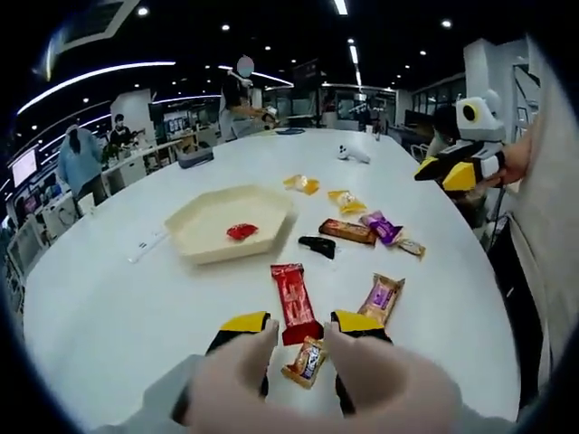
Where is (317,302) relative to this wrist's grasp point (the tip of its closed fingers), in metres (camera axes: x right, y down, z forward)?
(0.024, 0.031, 0.061)

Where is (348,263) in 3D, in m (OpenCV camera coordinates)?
(0.065, 0.050, 0.231)

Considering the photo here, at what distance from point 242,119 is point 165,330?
1.619 m

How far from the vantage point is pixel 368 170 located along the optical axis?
0.557m

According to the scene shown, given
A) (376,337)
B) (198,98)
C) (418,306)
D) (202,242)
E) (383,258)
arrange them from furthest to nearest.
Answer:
1. (198,98)
2. (202,242)
3. (383,258)
4. (418,306)
5. (376,337)

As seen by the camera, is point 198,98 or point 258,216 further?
point 198,98

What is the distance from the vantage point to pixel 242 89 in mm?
1240

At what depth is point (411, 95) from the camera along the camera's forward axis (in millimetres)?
4222

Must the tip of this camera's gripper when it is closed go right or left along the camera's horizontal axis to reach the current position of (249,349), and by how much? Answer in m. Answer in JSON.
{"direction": "left", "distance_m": 0.019}

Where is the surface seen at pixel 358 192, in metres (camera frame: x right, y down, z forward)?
(0.140, -0.071, 0.415)

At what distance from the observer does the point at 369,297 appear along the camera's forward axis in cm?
16.9

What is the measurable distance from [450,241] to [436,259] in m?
0.072

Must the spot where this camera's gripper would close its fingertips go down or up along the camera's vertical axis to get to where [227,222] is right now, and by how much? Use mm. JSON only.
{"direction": "up", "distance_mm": 51}

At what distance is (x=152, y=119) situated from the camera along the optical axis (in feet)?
7.674

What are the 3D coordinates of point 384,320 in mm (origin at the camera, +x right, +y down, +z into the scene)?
(79, 88, 144)

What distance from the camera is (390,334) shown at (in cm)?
14.5

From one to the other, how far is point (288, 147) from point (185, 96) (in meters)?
5.434

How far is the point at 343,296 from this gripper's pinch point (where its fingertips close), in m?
0.088

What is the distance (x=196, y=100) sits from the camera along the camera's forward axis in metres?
4.131

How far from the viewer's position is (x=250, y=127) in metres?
1.475

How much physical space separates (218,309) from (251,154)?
0.725 metres

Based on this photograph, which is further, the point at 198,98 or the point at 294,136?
the point at 198,98

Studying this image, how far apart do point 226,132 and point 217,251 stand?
5.007ft

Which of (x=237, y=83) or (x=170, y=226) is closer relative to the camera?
(x=170, y=226)

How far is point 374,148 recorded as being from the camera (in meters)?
0.890

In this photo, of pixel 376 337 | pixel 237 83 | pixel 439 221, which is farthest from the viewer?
pixel 237 83

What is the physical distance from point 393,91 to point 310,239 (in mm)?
6766
